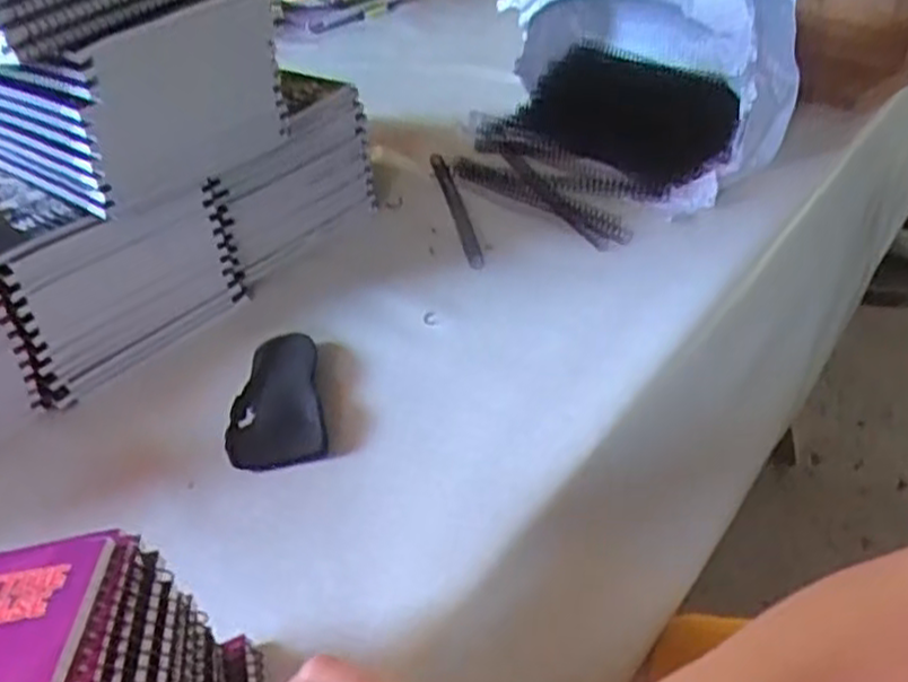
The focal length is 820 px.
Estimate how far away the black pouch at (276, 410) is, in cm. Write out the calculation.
Endpoints: (277, 336), (277, 468)
Actual span ≈ 8.6 cm
Span in the image = 468 - 336 = 132 px
Distance = focal length * actual span / span in the image = 820 * 8.6 / 132 = 53.4 cm
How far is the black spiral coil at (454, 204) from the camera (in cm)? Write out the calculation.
Endpoints: (435, 153), (480, 269)
Actual span ≈ 11.1 cm
Span in the image = sqrt((480 - 435)^2 + (269 - 153)^2) = 124 px
Distance = focal length * actual span / span in the image = 820 * 11.1 / 124 = 73.4 cm
